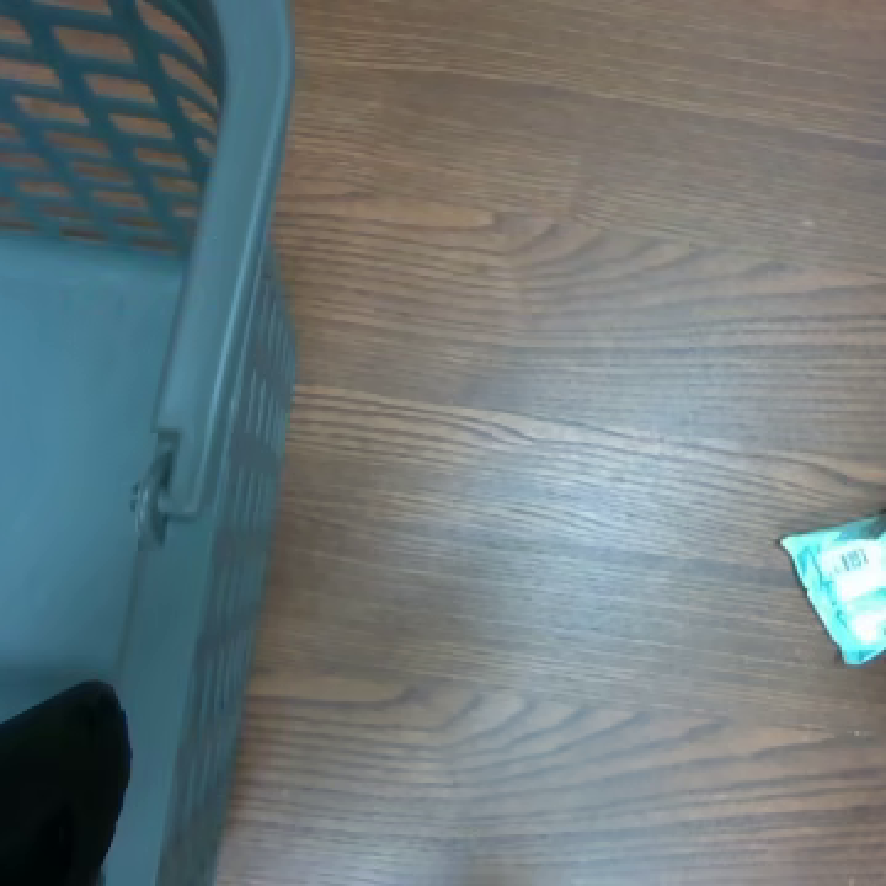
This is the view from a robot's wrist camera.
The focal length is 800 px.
The teal packet is located 16.8 inches from the end effector's fingertips.
